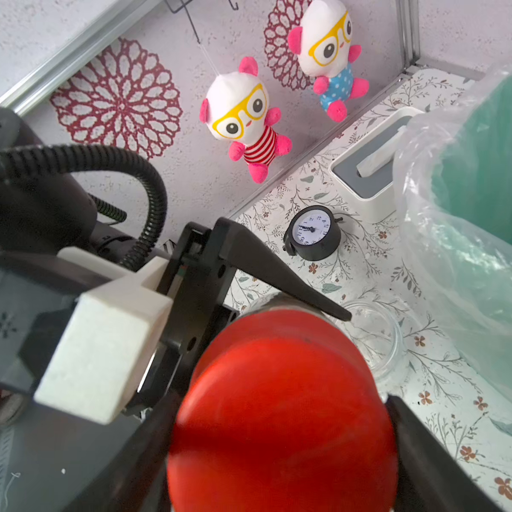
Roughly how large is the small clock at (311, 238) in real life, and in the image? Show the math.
True size ≈ 9.4 cm
Edges: (305, 259), (321, 206)
Apparent size = √((321 − 305)² + (259 − 206)²) = 55 px
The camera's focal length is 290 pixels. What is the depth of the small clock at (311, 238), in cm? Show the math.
Distance from the camera = focal length × true size ÷ apparent size = 290 × 9.4 ÷ 55 = 49.6 cm
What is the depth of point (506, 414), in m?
0.302
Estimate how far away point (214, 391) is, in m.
0.073
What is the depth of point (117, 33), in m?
0.444
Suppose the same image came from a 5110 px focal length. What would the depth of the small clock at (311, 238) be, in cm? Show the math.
Distance from the camera = focal length × true size ÷ apparent size = 5110 × 9.4 ÷ 55 = 873.3 cm
